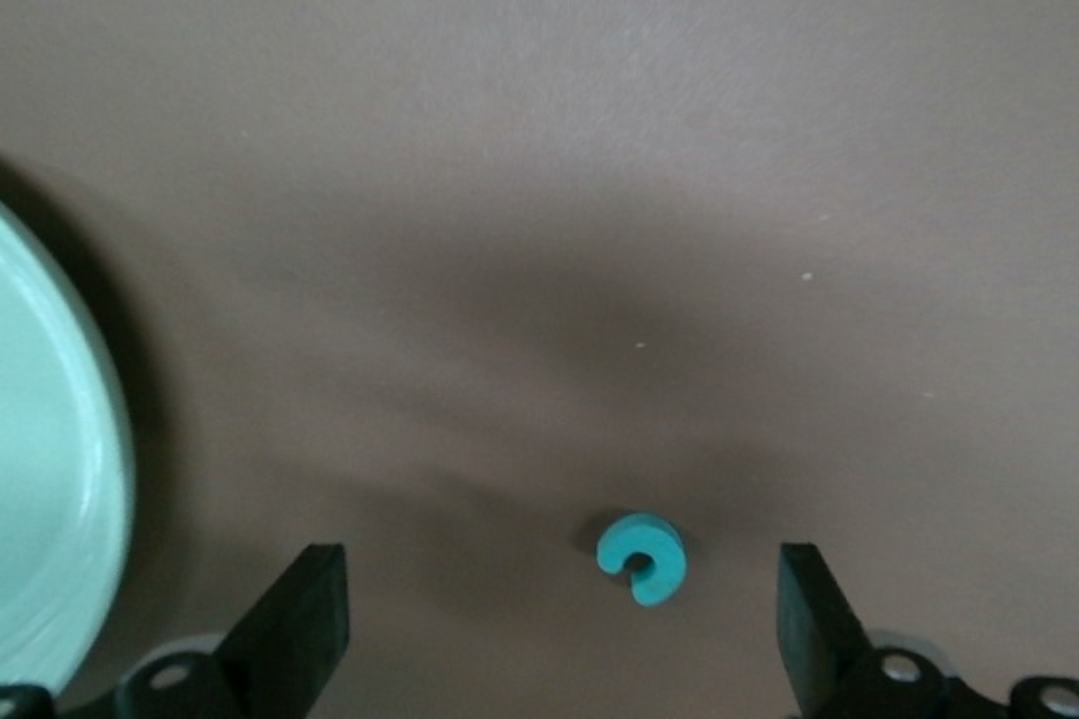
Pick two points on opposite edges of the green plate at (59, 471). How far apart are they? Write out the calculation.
True size ≈ 11.1 cm
Edge pixels: (59, 268), (59, 690)
Apparent size = 690 - 268 = 422 px
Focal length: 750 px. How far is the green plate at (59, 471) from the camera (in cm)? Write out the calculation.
Depth = focal length · true size / apparent size = 750 · 11.1 / 422 = 19.7 cm
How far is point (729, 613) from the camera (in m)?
0.224
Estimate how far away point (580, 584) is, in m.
0.222
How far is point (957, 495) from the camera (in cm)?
21.8
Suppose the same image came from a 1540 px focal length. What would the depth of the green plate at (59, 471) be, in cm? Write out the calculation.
Depth = focal length · true size / apparent size = 1540 · 11.1 / 422 = 40.5 cm
